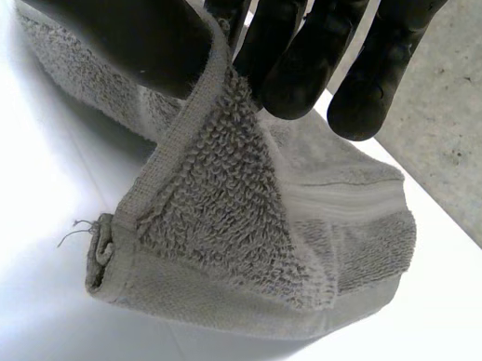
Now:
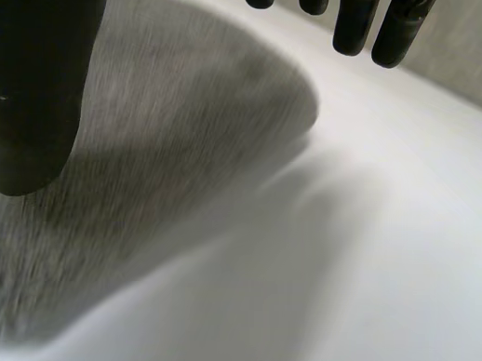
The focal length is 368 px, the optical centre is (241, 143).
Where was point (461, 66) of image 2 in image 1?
[386, 117]
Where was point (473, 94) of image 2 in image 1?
[389, 143]
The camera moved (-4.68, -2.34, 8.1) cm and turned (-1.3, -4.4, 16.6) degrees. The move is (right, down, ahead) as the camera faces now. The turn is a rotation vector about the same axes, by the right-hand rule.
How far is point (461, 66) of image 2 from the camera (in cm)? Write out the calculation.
Match in image 1: (386, 117)
Lens distortion: small
Without the rotation = (386, 117) rotated by (1.3, 4.4, -16.6) degrees = (404, 62)
Shift in x = 404 - 461 = -57 px
Pixels from centre = 404 - 241 = 163 px
Depth = (focal length * move right - pixels from centre * move ahead) / shift = (368 * (-4.68) - 163 * 8.1) / (-57) = (-1722.24 - 1320.3) / (-57) = -3042.54 / (-57) = 53.4 cm
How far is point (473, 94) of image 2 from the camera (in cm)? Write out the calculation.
Match in image 1: (389, 143)
Lens distortion: small
Without the rotation = (389, 143) rotated by (1.3, 4.4, -16.6) degrees = (415, 87)
Shift in x = 415 - 473 = -58 px
Pixels from centre = 415 - 241 = 174 px
Depth = (focal length * move right - pixels from centre * move ahead) / shift = (368 * (-4.68) - 174 * 8.1) / (-58) = (-1722.24 - 1409.4) / (-58) = -3131.64 / (-58) = 54.0 cm
